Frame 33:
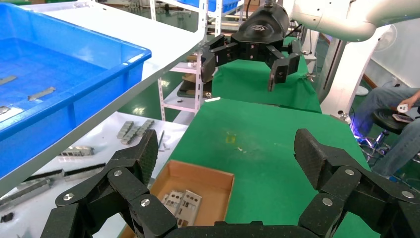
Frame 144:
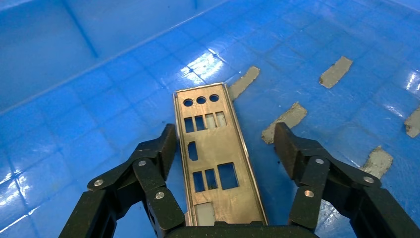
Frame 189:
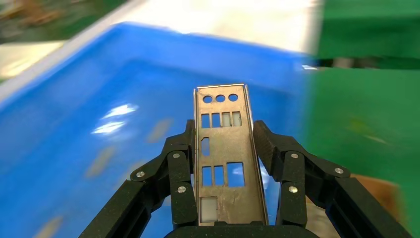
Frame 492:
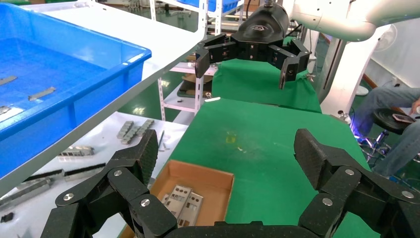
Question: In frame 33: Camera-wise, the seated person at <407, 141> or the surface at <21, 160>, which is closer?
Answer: The surface at <21, 160>.

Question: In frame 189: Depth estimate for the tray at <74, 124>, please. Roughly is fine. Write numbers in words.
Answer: Three hundred thirty-one millimetres.

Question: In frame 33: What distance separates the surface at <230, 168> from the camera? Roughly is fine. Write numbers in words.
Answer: Six hundred thirty-eight millimetres.

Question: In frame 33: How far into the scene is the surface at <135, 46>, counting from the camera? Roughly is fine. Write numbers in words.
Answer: Four hundred forty millimetres.

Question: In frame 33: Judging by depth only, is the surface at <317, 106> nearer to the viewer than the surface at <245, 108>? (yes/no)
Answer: No.

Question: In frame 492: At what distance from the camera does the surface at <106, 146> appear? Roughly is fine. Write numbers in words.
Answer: Eight hundred thirty-eight millimetres.

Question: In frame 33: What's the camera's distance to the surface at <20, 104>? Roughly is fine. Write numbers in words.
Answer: Three hundred twenty-two millimetres.

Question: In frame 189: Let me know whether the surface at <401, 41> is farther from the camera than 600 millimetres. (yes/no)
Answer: Yes.

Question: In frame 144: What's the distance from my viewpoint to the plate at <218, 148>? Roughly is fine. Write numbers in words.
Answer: One hundred fifty-eight millimetres.

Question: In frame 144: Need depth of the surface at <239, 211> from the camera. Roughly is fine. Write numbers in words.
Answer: One hundred thirty-six millimetres.

